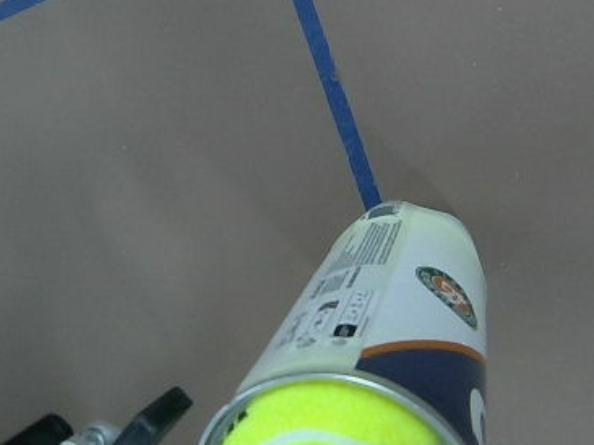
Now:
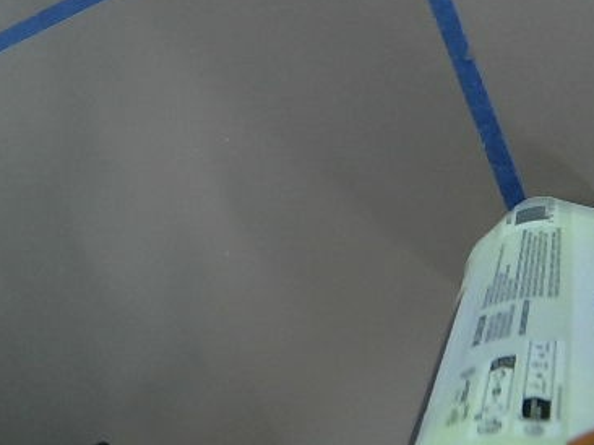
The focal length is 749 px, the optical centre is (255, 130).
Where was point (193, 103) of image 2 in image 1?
[95, 112]
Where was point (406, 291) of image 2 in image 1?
[282, 287]
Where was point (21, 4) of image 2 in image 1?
out of view
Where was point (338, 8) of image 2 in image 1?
[224, 31]
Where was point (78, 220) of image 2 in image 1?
out of view
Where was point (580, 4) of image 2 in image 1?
[429, 35]
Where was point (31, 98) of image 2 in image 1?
out of view
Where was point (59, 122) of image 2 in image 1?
out of view
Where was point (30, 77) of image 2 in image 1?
out of view
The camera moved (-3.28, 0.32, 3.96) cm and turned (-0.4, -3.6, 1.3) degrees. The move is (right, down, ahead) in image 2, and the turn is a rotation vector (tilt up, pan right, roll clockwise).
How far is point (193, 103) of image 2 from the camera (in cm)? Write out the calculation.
Same point in image 1: (95, 112)
Lens distortion: small
With the camera's turn undone = (95, 112) rotated by (0.4, 3.6, -1.3) degrees = (143, 110)
Disparity in x = 143 - 193 = -50 px
Pixels from centre = 143 - 255 = -112 px
Depth = (focal length × move right - pixels from centre × move ahead) / disparity = (749 × (-3.28) - (-112) × 3.96) / (-50) = (-2456.72 - (-443.52)) / (-50) = -2013.2 / (-50) = 40.3 cm
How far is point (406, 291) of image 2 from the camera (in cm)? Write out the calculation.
Same point in image 1: (282, 287)
Lens distortion: small
With the camera's turn undone = (282, 287) rotated by (0.4, 3.6, -1.3) degrees = (333, 281)
Disparity in x = 333 - 406 = -73 px
Pixels from centre = 333 - 255 = 78 px
Depth = (focal length × move right - pixels from centre × move ahead) / disparity = (749 × (-3.28) - 78 × 3.96) / (-73) = (-2456.72 - 308.88) / (-73) = -2765.6 / (-73) = 37.9 cm
